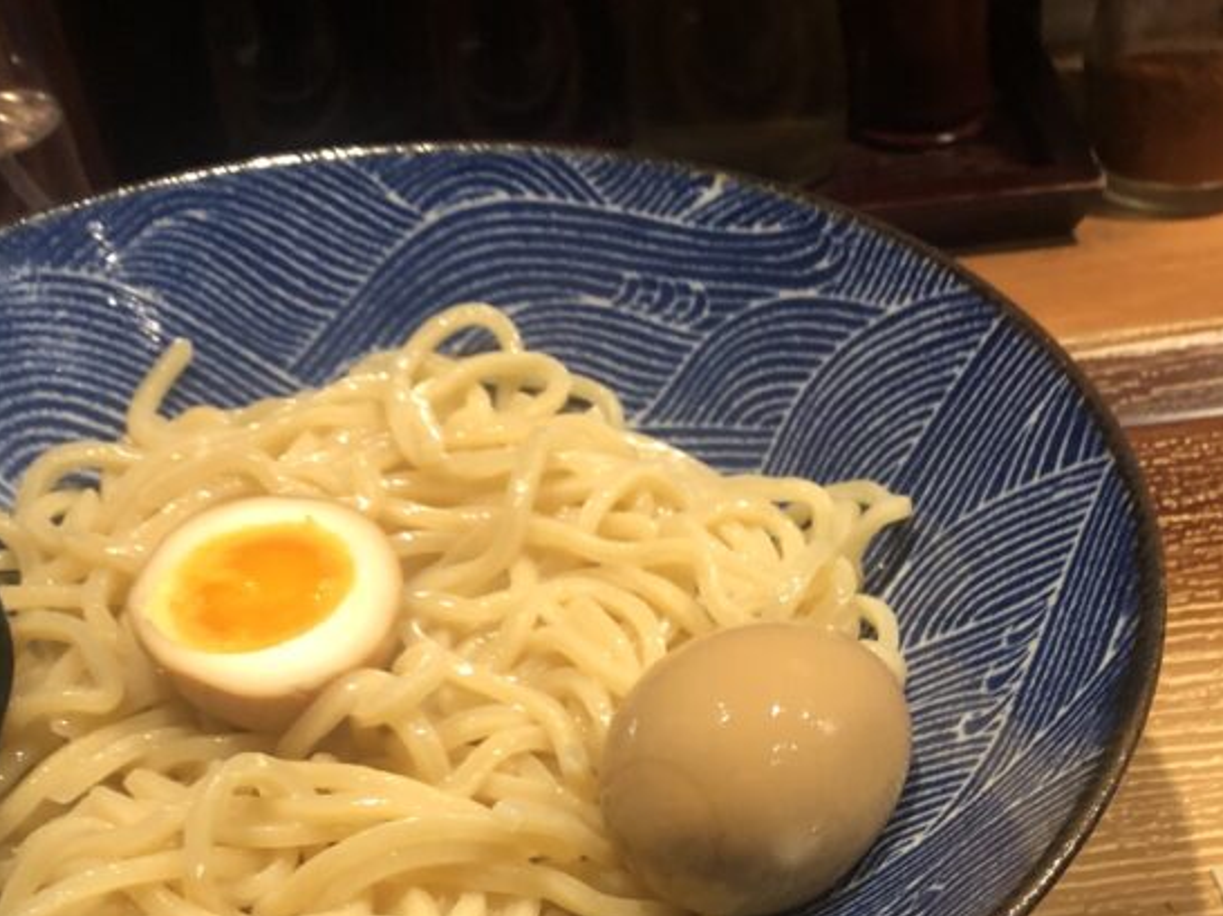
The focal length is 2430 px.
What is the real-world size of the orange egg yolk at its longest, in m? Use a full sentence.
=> Lengthwise, the orange egg yolk comes in at around 0.035 metres.
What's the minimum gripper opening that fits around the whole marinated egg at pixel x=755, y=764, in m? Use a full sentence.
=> Side to side, the width of the whole marinated egg at pixel x=755, y=764 is about 0.045 metres.
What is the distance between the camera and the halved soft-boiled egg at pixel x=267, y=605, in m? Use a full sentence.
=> Along the camera's viewing axis, the halved soft-boiled egg at pixel x=267, y=605 is 0.440 metres out.
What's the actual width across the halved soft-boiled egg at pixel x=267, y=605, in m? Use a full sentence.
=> Width-wise, the halved soft-boiled egg at pixel x=267, y=605 comes in at 0.040 metres.
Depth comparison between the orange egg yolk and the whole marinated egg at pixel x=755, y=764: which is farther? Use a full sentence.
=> Between the orange egg yolk and the whole marinated egg at pixel x=755, y=764, the one lying at greater depth is the orange egg yolk.
